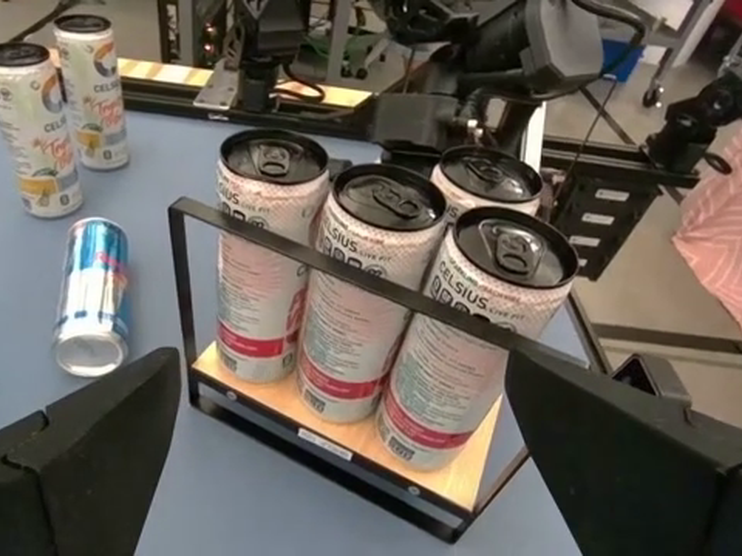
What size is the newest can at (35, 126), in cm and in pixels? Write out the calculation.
True span: about 15.7 cm
Endpoints: (10, 43), (62, 215)
Span in pixels = sqrt((62 - 10)^2 + (215 - 43)^2) = 180 px
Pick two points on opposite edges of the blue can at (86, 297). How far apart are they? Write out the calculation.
True span: about 4.7 cm
Endpoints: (61, 297), (127, 297)
Span in pixels = 127 - 61 = 66 px
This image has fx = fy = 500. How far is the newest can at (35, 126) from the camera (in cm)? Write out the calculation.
Distance from the camera = focal length * true span / span in pixels = 500 * 15.7 / 180 = 43.6 cm
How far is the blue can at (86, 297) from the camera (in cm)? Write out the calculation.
Distance from the camera = focal length * true span / span in pixels = 500 * 4.7 / 66 = 35.6 cm
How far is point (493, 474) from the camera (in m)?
0.352
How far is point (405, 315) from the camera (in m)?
0.250
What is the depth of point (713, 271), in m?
2.092
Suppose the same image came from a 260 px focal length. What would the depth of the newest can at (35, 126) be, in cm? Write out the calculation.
Distance from the camera = focal length * true span / span in pixels = 260 * 15.7 / 180 = 22.7 cm
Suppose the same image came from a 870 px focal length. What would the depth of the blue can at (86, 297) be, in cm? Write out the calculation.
Distance from the camera = focal length * true span / span in pixels = 870 * 4.7 / 66 = 62.0 cm
